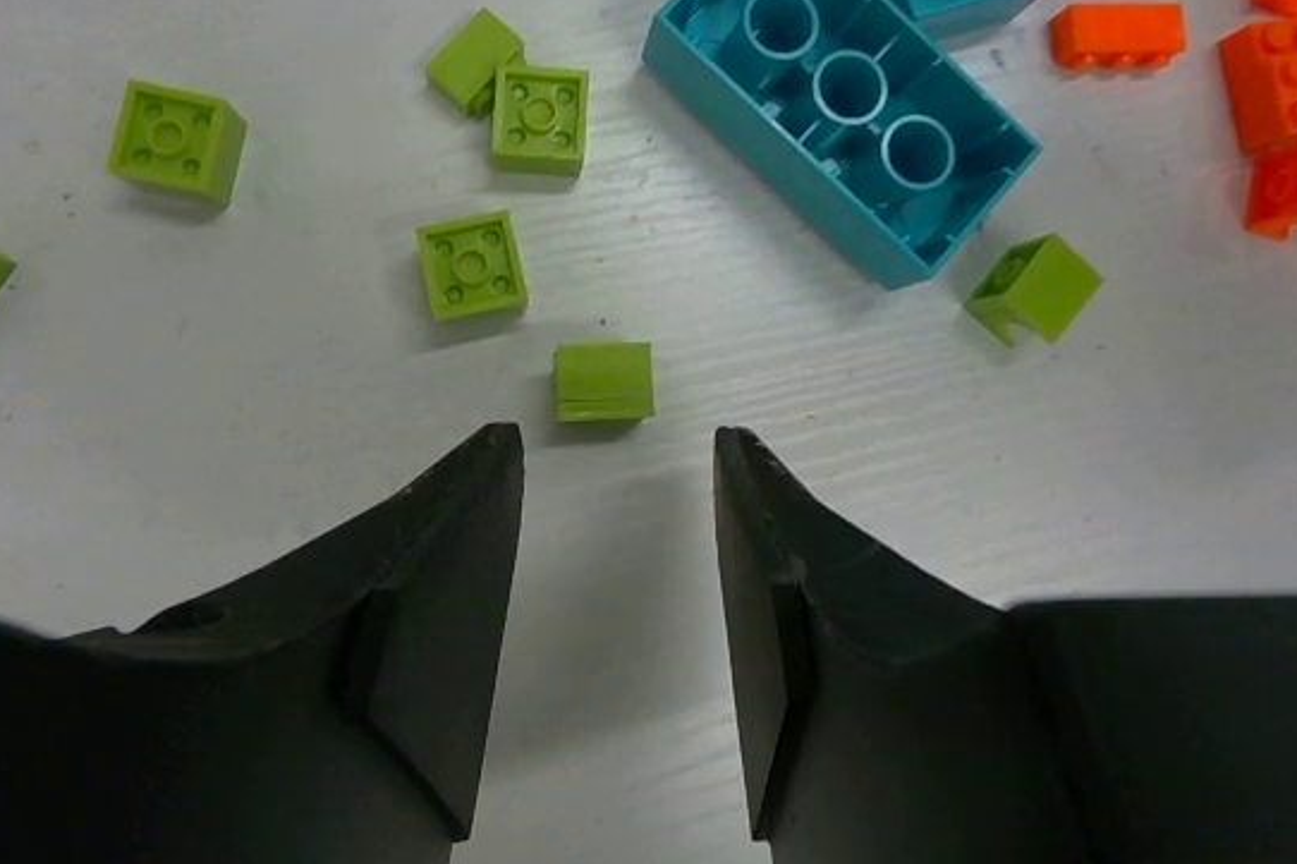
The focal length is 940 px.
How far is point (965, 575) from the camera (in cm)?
17.7
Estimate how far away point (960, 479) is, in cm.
17.8
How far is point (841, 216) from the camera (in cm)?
16.3
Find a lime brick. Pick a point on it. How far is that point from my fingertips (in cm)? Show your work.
Where the fingertips would meet: pixel (629, 446), depth ≈ 14.9 cm
Lime brick: pixel (606, 384), depth ≈ 15.6 cm
Ahead = object depth - fingertip depth = 15.6 - 14.9 = 0.7 cm
Right of the fingertips ≈ -0.4 cm
Down from the fingertips ≈ -1.0 cm
Straight-line distance = sqrt(ahead^2 + right^2 + down^2) = sqrt(0.7^2 + (-0.4)^2 + (-1.0)^2) = 1.3 cm
